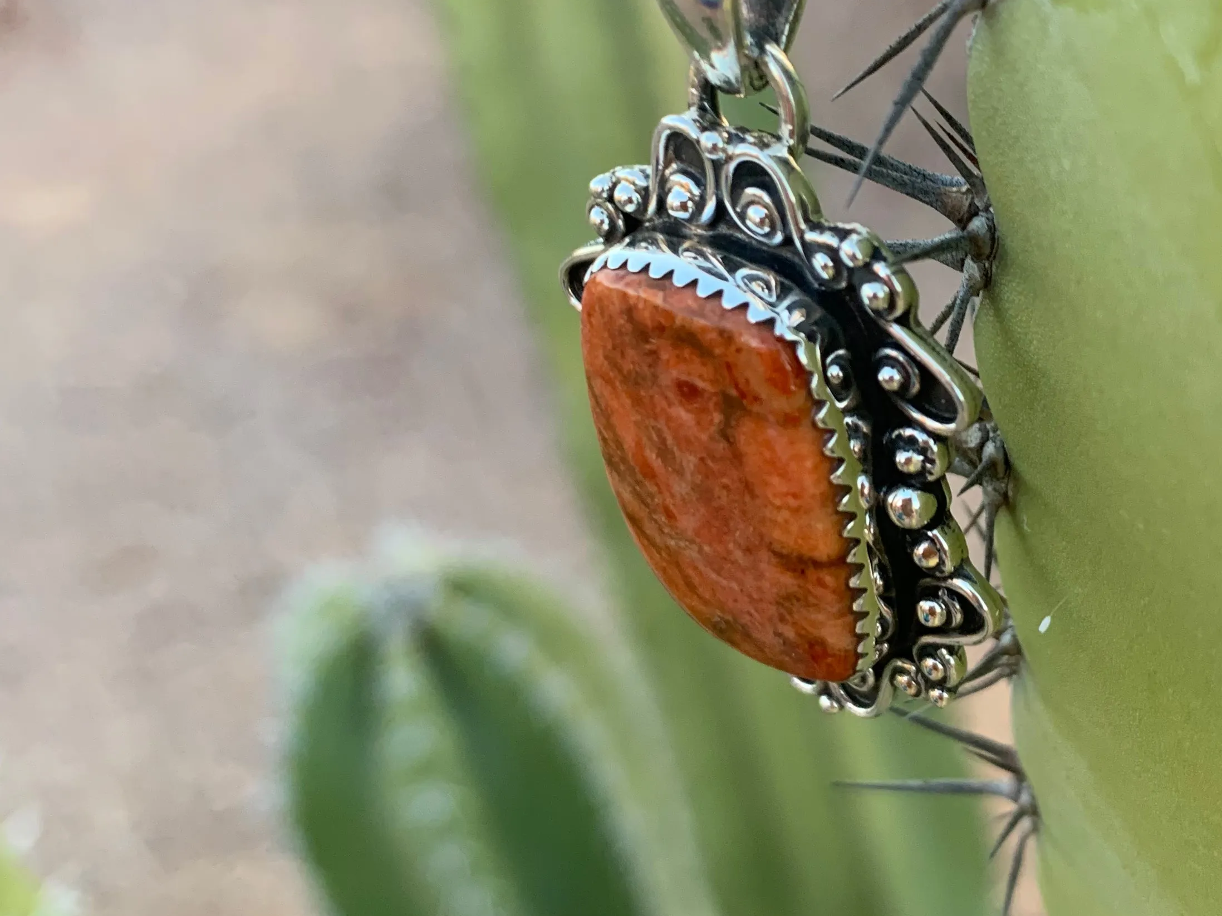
End to end, the orange coral stone spans about 23 millimeters.
